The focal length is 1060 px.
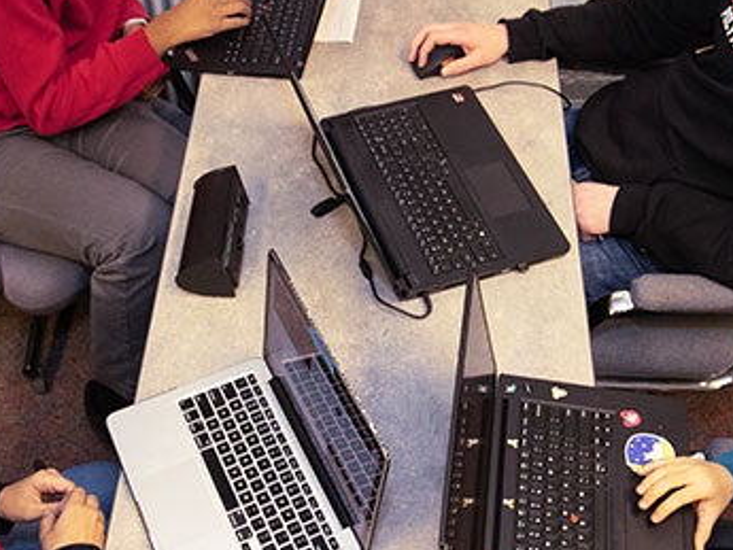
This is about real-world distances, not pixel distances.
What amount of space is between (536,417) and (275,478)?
0.36m

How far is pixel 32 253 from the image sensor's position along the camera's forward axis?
2.07 meters

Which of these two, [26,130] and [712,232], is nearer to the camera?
[712,232]

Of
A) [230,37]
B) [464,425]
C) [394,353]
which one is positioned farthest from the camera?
[230,37]

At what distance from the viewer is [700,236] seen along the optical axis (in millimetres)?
1738

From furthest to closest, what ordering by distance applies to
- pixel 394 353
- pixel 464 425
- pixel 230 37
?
pixel 230 37
pixel 394 353
pixel 464 425

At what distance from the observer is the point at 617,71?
2.13 metres

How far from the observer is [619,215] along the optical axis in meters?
1.81

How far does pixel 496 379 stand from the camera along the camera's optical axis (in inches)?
59.1

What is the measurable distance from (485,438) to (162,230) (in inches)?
35.0

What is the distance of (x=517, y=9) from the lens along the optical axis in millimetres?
2069

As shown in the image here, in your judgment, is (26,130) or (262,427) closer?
(262,427)

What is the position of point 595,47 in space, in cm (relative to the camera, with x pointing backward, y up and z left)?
(-201, 44, -45)

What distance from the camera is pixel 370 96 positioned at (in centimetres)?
191

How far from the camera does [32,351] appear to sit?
2.43m

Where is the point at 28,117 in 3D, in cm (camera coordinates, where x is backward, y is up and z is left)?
(-197, 29, 61)

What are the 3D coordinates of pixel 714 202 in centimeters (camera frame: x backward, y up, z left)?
(-179, 13, -61)

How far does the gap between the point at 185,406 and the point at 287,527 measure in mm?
234

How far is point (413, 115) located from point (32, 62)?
2.22ft

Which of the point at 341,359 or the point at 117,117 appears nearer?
the point at 341,359

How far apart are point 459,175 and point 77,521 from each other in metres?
0.79

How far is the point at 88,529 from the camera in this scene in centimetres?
140

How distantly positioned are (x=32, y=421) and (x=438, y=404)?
1.21 metres
